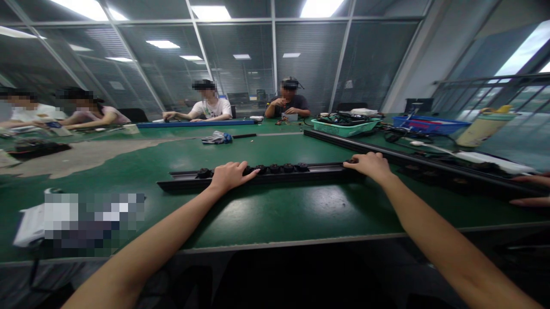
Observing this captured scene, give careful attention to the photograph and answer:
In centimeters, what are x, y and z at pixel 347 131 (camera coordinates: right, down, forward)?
(41.0, -21.1, 78.5)

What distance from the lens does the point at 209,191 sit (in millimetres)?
323

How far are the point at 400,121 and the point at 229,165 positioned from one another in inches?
48.79

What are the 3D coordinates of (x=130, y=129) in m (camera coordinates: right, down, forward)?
(-1.160, -0.310, 1.058)

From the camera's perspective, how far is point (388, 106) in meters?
2.688

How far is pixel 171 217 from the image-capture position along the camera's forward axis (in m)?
0.243

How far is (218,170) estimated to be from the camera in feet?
1.194

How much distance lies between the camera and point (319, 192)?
0.384m

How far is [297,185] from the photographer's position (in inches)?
15.56

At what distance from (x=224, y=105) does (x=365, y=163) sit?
5.912ft

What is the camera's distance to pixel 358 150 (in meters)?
0.622

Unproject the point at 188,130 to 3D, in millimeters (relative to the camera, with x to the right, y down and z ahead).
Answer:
(-859, -373, 1294)

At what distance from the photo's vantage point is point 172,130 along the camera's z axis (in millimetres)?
1268

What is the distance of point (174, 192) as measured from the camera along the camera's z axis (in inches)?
16.05

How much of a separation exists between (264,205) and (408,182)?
0.457m

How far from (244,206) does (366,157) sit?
362 millimetres
